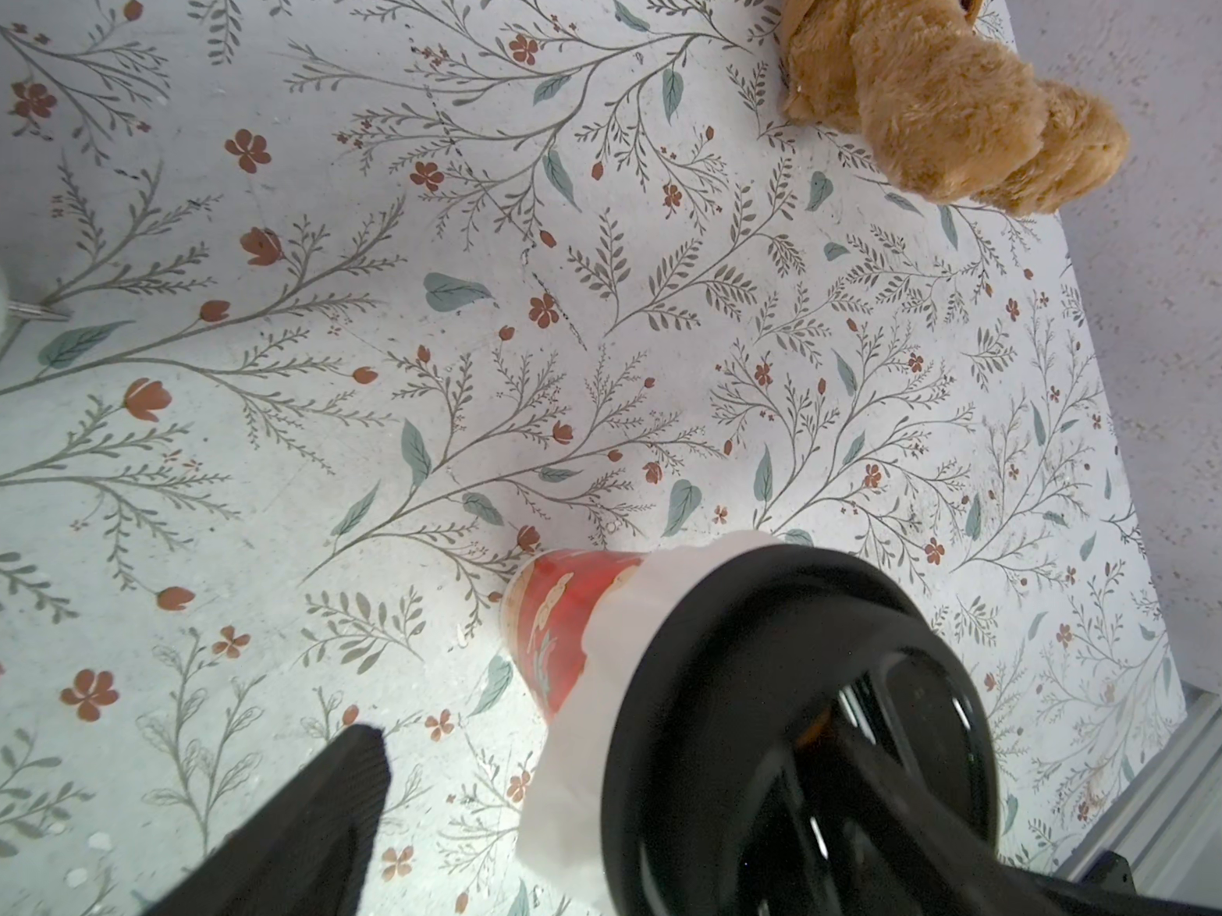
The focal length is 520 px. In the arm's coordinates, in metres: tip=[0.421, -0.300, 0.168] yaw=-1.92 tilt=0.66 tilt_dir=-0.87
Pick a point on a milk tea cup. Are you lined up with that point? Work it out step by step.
Milk tea cup: pixel (555, 631)
Going straight down, the gripper lands at: (610, 749)
Error right in the picture ≈ 0.014 m (as if seen from straight overhead; perspective puts the point's pixel left of the landing spot)
Error up in the picture ≈ 0.001 m
Picture right, in the arm's axes = (cos(yaw), sin(yaw)) = (cos(-1.92), sin(-1.92)) = (-0.342, -0.940)
Picture up, in the arm's axes = (-sin(yaw), cos(yaw)) = (0.940, -0.342)
Move = error right × picture right + error up × picture up = 0.014 × (-0.342, -0.940) + 0.001 × (0.940, -0.342) = (-0.004, -0.014) m
New position = tip + move = (0.421, -0.300) + (-0.004, -0.014) = (0.417, -0.314) m
Length of the move = √((-0.004)² + (-0.014)²) = 0.015 m
Lined up (within 0.02 m)? 0.015 < 0.02, so yes
